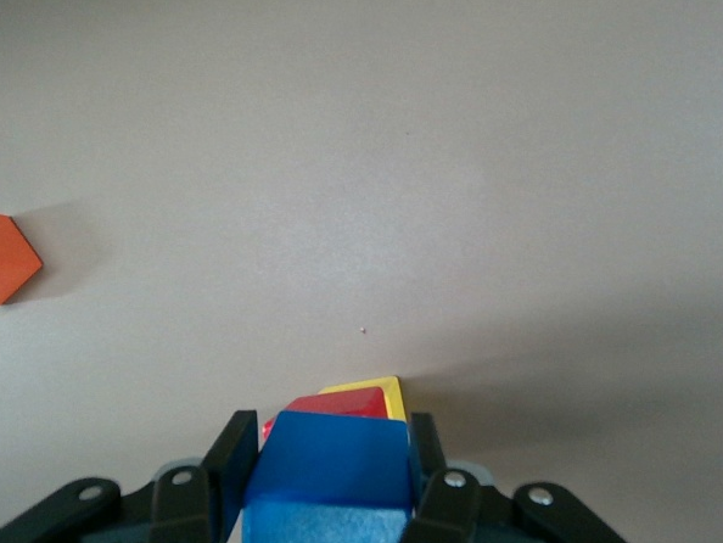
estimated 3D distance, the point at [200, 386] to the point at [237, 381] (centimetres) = 3
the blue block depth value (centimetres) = 15
